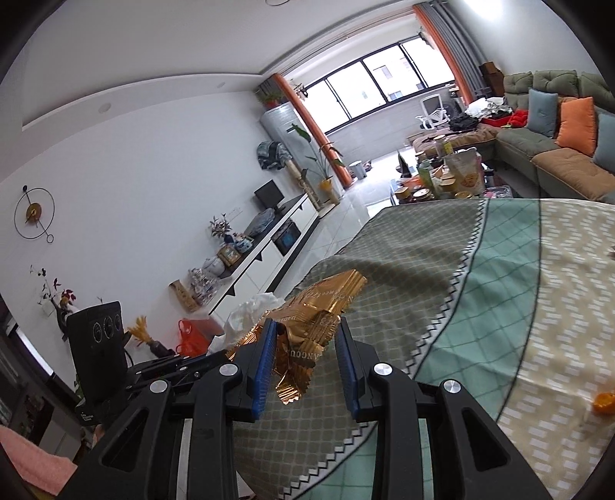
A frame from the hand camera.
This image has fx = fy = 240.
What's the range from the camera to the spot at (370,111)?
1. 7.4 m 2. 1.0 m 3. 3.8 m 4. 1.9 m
3. 3.8 m
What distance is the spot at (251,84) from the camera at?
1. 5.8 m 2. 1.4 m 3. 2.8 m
3. 2.8 m
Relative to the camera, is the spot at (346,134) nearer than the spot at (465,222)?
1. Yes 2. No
2. No
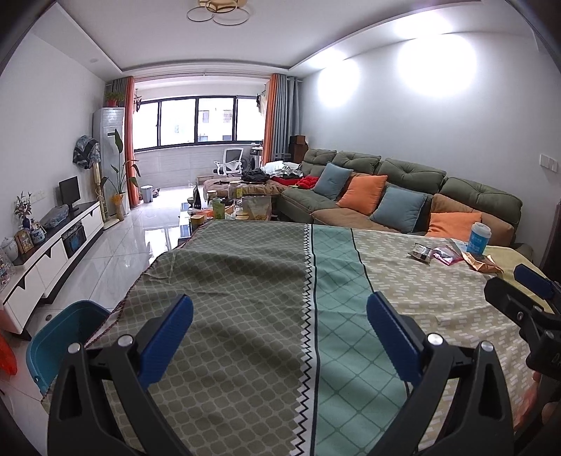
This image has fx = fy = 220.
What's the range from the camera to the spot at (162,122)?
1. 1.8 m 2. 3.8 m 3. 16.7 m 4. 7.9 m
2. 3.8 m
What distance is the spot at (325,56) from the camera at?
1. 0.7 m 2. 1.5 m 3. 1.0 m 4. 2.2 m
4. 2.2 m
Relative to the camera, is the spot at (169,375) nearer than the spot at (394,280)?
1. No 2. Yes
2. Yes
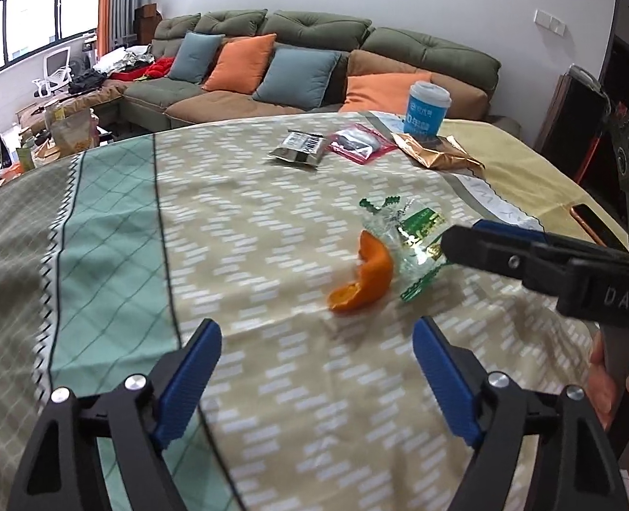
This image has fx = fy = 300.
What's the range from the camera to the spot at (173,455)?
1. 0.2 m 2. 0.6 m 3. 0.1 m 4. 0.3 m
3. 0.1 m
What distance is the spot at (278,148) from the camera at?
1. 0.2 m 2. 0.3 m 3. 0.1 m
2. 0.3 m
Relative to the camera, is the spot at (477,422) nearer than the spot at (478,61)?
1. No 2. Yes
2. Yes
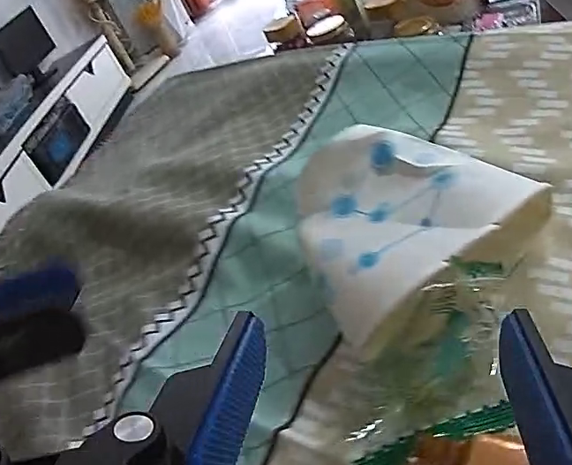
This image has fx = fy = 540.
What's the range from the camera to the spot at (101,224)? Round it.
0.3 m
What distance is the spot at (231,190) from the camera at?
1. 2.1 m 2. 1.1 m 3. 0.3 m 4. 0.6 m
3. 0.3 m
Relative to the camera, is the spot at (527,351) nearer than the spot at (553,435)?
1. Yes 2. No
2. No
